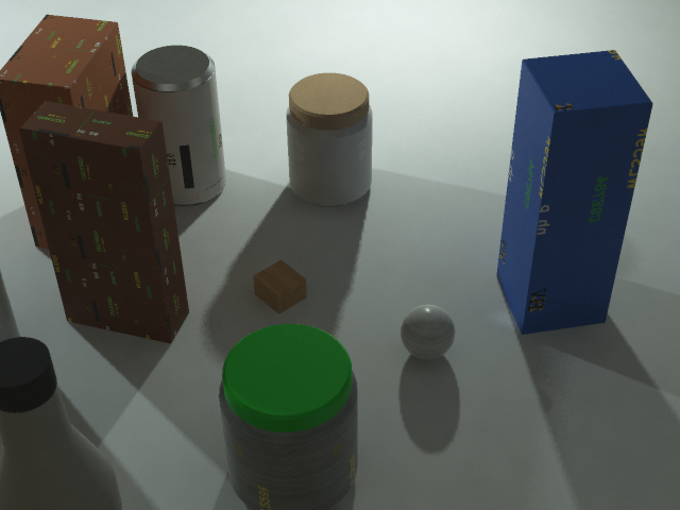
- the can at pixel (185, 117) depth (from camera): 0.865 metres
- the ball at pixel (427, 332) ↔ the jar at pixel (289, 419) distance: 0.172 metres
- the spot at (151, 281) camera depth: 0.767 metres
- the ball at pixel (427, 332) camera range: 0.766 metres
- measured distance the box at pixel (570, 187) to the can at pixel (185, 117): 0.318 metres
- point-to-point distance the spot at (240, 132)–the spot at (125, 48): 0.196 metres
